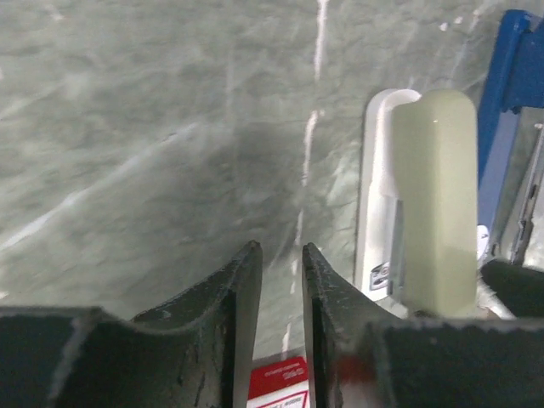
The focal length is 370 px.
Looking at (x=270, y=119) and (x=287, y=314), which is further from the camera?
(x=287, y=314)

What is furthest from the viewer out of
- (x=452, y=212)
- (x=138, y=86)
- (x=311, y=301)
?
(x=452, y=212)

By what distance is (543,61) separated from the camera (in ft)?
0.57

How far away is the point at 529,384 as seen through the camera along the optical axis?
0.096ft

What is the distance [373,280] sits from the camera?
18.3cm

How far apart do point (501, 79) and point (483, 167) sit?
0.05 meters

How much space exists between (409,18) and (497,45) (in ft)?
0.22

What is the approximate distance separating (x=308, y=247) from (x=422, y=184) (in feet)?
0.16

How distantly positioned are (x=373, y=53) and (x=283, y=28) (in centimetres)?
4.4

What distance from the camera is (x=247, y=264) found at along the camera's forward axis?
0.12m

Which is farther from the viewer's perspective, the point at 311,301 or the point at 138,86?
the point at 138,86

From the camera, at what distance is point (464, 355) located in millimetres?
31

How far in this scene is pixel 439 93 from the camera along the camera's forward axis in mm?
133

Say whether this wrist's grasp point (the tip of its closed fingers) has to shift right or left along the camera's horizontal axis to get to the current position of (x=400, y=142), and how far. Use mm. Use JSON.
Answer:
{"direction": "right", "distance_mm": 47}

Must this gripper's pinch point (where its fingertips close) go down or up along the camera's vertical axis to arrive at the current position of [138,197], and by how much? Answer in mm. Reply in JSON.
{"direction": "up", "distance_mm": 20}

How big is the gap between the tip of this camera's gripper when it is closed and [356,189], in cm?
4.9

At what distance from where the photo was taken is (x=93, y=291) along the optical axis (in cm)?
12.7

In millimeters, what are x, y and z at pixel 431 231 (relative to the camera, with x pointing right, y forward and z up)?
(61, 137, -11)

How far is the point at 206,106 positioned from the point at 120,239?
0.174ft

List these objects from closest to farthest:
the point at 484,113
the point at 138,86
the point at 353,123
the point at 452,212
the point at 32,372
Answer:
the point at 32,372, the point at 138,86, the point at 452,212, the point at 353,123, the point at 484,113

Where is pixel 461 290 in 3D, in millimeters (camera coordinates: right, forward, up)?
(79, 147, -36)

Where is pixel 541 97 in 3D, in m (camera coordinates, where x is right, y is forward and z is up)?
(0.136, 0.176, 0.054)

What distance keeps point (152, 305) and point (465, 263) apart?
0.408 feet

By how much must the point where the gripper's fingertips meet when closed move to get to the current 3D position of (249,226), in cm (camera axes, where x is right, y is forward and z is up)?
(-1.3, 0.0, 0.9)

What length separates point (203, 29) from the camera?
11.8cm

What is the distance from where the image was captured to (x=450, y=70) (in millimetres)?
177
